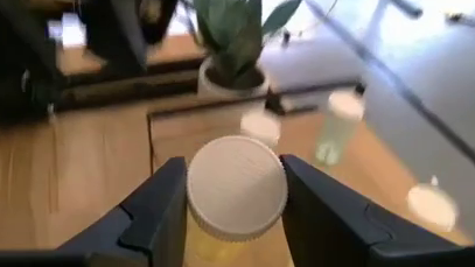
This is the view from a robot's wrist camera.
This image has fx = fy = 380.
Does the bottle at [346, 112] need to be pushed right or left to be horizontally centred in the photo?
left
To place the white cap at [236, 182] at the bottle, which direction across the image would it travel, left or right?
right
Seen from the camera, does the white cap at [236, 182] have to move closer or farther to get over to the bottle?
farther
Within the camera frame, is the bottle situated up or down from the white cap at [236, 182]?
up
